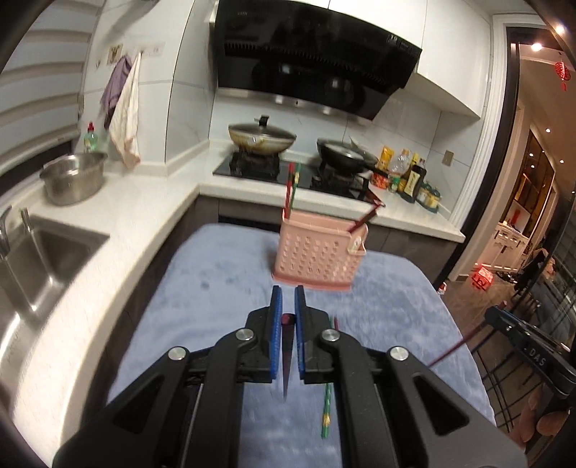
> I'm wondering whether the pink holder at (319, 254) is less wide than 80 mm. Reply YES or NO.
NO
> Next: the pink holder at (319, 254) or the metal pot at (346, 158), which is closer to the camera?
The nearer one is the pink holder.
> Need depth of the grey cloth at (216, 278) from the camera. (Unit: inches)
Close to 17.9 in.
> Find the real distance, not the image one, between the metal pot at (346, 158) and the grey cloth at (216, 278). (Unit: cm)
78.2 cm
